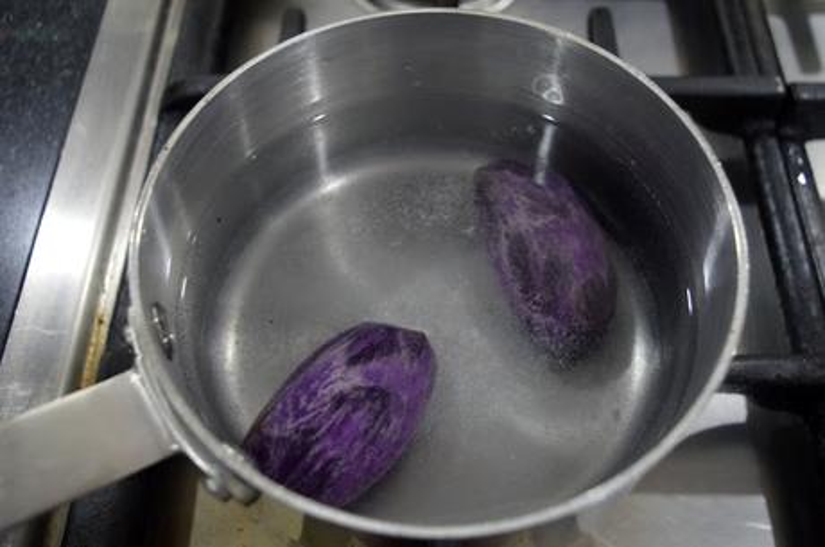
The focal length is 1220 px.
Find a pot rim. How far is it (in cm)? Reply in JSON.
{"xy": [251, 477], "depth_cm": 31.8}
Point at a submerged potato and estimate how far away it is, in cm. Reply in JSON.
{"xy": [546, 257], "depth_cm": 42.5}
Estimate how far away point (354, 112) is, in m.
0.449
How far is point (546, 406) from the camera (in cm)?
41.3
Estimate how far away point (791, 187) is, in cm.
40.5
